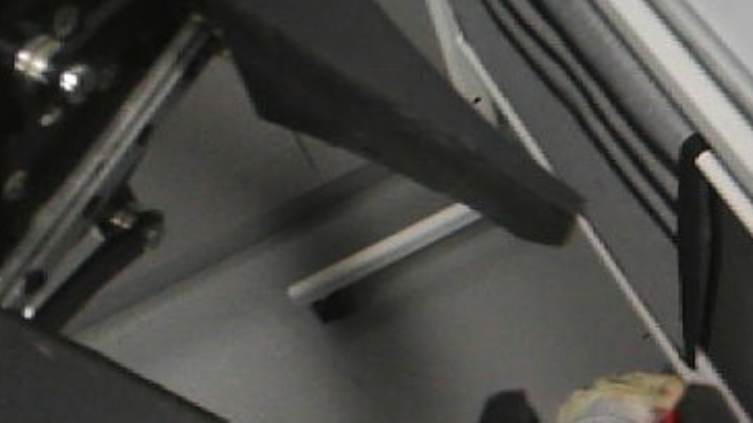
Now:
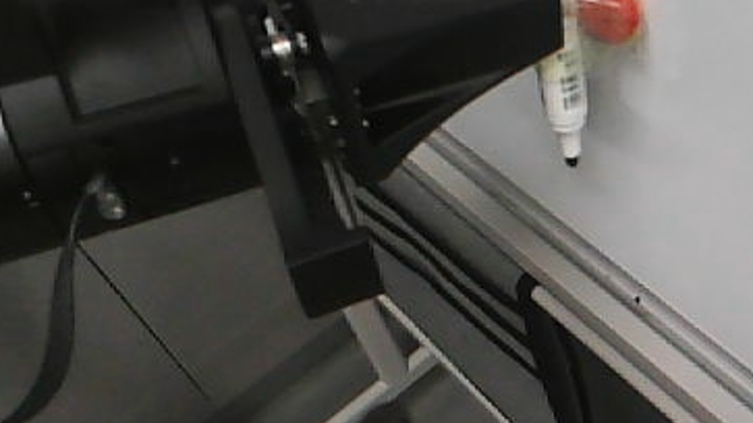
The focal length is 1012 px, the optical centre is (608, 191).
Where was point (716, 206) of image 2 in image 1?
out of view
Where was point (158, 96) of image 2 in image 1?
moved
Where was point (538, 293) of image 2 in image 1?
[705, 159]
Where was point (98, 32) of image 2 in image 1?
moved
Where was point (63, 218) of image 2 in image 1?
moved
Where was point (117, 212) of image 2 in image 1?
moved
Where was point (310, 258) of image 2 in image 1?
moved
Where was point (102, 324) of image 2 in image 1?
[225, 78]
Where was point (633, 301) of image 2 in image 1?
out of view
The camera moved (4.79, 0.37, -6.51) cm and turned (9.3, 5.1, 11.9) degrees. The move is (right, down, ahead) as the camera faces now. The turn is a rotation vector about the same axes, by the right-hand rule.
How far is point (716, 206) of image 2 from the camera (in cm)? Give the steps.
Same point in image 1: out of view, so can't triangulate
Depth ≈ 34.4 cm
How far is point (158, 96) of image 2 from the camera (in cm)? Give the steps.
Same point in image 1: it moved, so can't triangulate
Depth ≈ 24.1 cm
